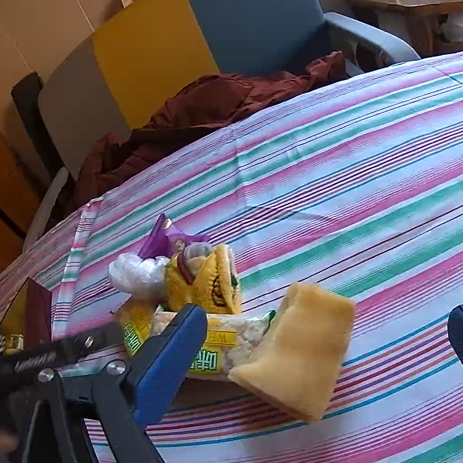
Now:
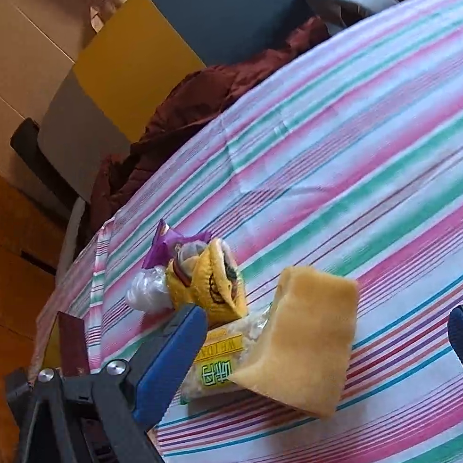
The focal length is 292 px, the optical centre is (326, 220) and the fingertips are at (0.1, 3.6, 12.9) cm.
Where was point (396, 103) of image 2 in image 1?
[407, 154]
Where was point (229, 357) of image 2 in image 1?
[217, 349]
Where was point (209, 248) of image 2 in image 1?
[215, 252]
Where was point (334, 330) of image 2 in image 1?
[331, 344]
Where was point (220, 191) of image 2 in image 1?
[225, 199]
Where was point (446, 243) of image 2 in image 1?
[435, 286]
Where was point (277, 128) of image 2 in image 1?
[290, 152]
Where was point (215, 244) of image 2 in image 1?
[223, 249]
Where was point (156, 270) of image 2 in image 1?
[156, 261]
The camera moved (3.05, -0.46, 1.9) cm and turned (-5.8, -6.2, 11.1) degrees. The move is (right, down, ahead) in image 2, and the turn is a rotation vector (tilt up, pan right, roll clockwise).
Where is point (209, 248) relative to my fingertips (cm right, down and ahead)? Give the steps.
Match in image 1: (215, 252)
Lens distortion: small
Without the rotation = (215, 252) rotated by (5.8, 6.2, -11.1) degrees = (256, 239)
Shift in x = 256 - 209 = 47 px
Pixels from centre = 256 - 326 = -70 px
Depth = (focal length * move right - pixels from centre * move ahead) / shift = (292 * 3.05 - (-70) * 1.9) / 47 = (890.6 - (-133)) / 47 = 1023.6 / 47 = 21.8 cm
Right of the camera ~ -9.3 cm
Down from the camera ~ 2.2 cm
From the fingertips = (right, down, depth) - fingertips = (-9.3, 2.2, 21.8) - (0.1, 3.6, 12.9) = (-9.4, -1.4, 8.9) cm
Between the fingers? no
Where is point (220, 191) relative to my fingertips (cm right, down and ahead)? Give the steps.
Match in image 1: (225, 199)
Lens distortion: small
Without the rotation = (225, 199) rotated by (5.8, 6.2, -11.1) degrees = (253, 187)
Shift in x = 253 - 220 = 33 px
Pixels from centre = 253 - 326 = -73 px
Depth = (focal length * move right - pixels from centre * move ahead) / shift = (292 * 3.05 - (-73) * 1.9) / 33 = (890.6 - (-138.7)) / 33 = 1029.3 / 33 = 31.2 cm
Right of the camera ~ -11.9 cm
Down from the camera ~ -3.3 cm
From the fingertips = (right, down, depth) - fingertips = (-11.9, -3.3, 31.2) - (0.1, 3.6, 12.9) = (-12.0, -6.9, 18.3) cm
Between the fingers? no
